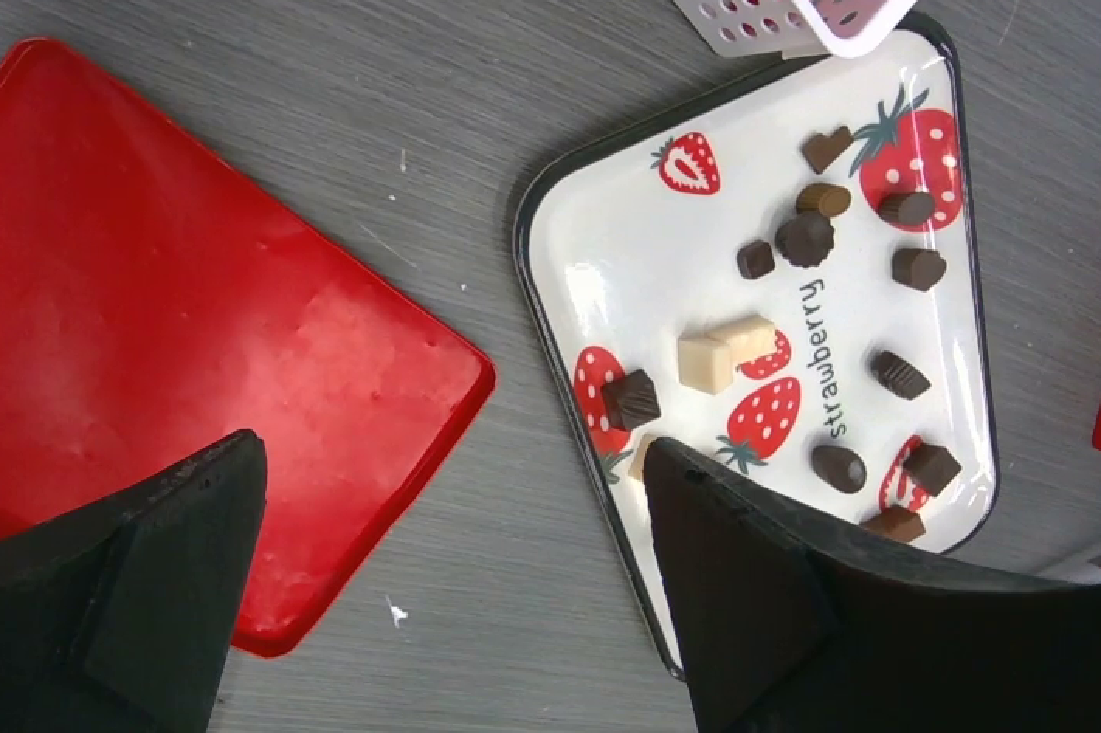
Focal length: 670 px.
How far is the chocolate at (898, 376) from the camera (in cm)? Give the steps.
Real size ≈ 3.4 cm
Opposite edges: (874, 357), (920, 394)
Size in the image = sqrt((920 - 874)^2 + (394 - 357)^2) = 59 px
Distance = focal length * real size / size in the image = 670 * 3.4 / 59 = 38.6 cm
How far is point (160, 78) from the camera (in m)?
0.28
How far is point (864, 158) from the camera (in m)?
0.37
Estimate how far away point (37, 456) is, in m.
0.30
